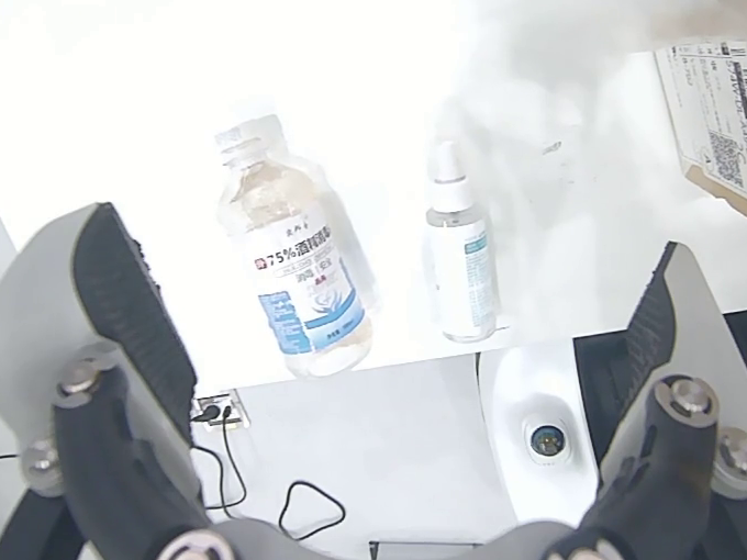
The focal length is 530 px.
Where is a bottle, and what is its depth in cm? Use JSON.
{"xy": [270, 211], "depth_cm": 33.2}
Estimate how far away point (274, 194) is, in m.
0.338
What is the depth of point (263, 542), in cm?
6.1
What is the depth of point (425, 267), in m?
0.392
